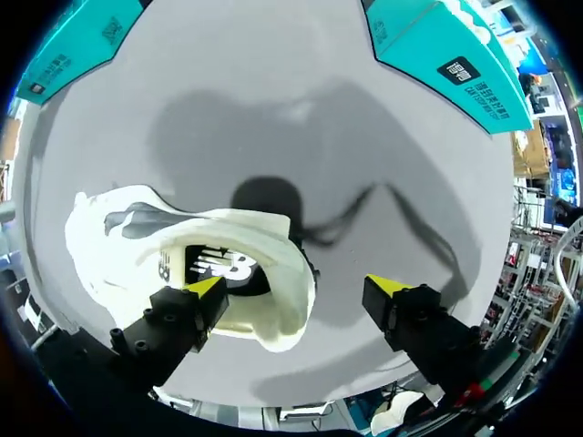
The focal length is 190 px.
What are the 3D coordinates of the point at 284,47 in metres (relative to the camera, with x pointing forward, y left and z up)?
(0.170, 0.013, 0.192)

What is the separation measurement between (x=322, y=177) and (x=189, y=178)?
5.38 inches

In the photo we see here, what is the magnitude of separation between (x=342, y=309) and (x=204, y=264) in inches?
6.80

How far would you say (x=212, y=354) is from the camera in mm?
196

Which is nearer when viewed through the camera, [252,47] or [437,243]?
[252,47]

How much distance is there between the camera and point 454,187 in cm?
23.1

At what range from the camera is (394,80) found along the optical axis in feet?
0.644

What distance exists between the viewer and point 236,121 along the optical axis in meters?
0.173

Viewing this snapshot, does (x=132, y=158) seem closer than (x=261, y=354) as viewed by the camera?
Yes

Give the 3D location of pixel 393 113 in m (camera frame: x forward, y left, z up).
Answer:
(0.200, -0.125, 0.122)

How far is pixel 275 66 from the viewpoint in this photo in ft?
0.563

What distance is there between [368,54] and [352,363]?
1.551 feet

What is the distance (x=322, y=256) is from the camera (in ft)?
0.669

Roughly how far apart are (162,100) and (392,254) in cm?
33.4

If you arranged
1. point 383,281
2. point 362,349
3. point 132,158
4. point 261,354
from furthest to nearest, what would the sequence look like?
point 362,349
point 261,354
point 132,158
point 383,281

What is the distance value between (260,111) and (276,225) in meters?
0.116

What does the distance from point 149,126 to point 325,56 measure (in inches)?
8.68

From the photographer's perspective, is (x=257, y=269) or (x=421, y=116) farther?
(x=421, y=116)

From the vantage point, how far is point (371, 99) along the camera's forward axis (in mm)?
194

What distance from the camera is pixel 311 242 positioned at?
0.200 meters

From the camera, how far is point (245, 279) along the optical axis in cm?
17.7

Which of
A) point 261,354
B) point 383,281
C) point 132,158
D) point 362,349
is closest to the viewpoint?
point 383,281

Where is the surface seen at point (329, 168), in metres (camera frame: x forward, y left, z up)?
(0.194, -0.035, 0.042)
